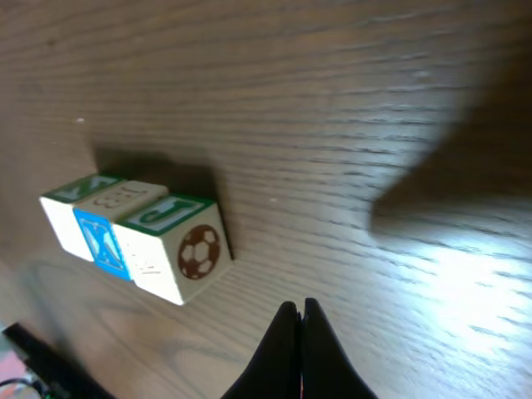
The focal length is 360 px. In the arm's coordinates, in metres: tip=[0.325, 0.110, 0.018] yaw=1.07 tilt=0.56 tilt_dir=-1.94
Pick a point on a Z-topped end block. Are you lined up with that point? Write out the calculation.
Z-topped end block: at (59, 200)
Going straight down, the gripper lands at: (345, 263)
Gap right in the image: about -0.124 m
Gap up in the image: about 0.001 m
Image right, in the arm's axes = (cos(yaw), sin(yaw)) = (cos(1.07), sin(1.07)) = (0.480, 0.877)
Image up, in the arm's axes = (-sin(yaw), cos(yaw)) = (-0.877, 0.480)
Move = gap right * image right + gap up * image up = -0.124 * (0.480, 0.877) + 0.001 * (-0.877, 0.480) = (-0.060, -0.108) m
Target = tip + move = (0.325, 0.110) + (-0.060, -0.108) = (0.265, 0.002) m
Length of the move = sqrt((-0.060)^2 + (-0.108)^2) = 0.124 m
Lined up (within 0.02 m)? 0.124 >= 0.02, so no
